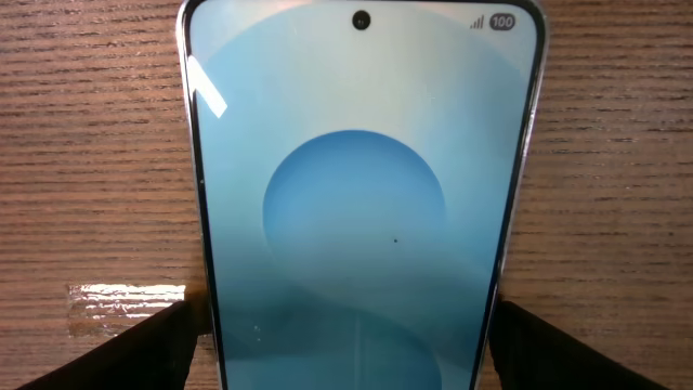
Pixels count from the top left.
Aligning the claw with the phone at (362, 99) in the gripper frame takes 4 millimeters to the right and 59 millimeters up.
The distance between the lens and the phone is 70 millimeters.
